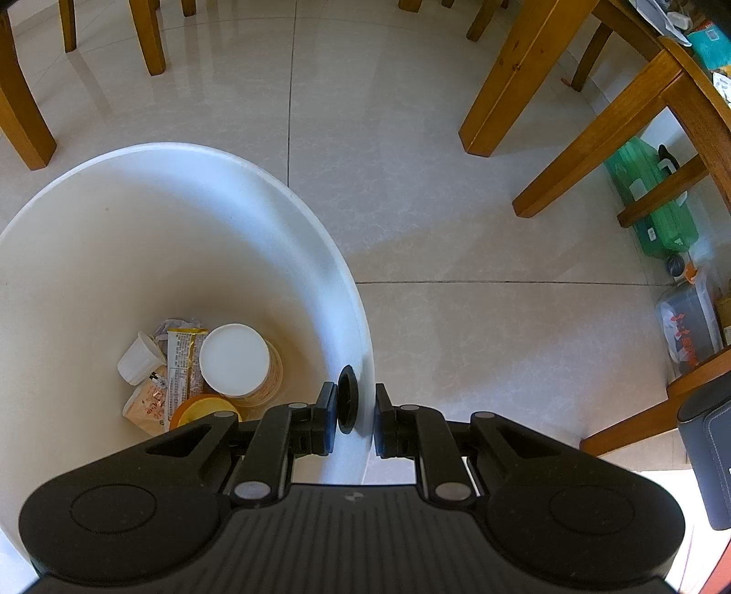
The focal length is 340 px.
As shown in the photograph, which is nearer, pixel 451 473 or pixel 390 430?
pixel 451 473

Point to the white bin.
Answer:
(285,236)

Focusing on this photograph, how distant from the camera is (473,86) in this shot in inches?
20.30

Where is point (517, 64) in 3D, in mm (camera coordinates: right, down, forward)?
(190, -319, 304)

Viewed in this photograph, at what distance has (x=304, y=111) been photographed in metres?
0.403

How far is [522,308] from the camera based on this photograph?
39.1cm

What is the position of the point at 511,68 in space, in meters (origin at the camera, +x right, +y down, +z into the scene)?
(0.186, -0.319, 0.315)

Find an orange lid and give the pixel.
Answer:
[200, 409]

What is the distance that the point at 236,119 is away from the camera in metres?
0.376

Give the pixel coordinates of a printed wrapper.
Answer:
[182,365]

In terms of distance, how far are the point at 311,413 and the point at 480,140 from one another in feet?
1.526

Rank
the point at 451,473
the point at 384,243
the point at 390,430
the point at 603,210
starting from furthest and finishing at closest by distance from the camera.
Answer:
1. the point at 603,210
2. the point at 384,243
3. the point at 390,430
4. the point at 451,473

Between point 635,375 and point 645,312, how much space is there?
13.7 centimetres

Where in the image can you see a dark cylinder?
(707,457)

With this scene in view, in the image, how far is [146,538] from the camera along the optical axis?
1.46 inches

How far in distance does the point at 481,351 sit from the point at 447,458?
31.5cm

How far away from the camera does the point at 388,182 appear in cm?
39.4

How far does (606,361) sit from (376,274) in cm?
36.0

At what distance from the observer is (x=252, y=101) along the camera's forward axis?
0.391 metres

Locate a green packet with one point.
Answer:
[669, 222]

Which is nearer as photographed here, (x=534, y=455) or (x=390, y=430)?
(x=534, y=455)

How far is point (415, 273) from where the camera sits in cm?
36.8

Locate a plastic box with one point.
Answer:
(685, 320)
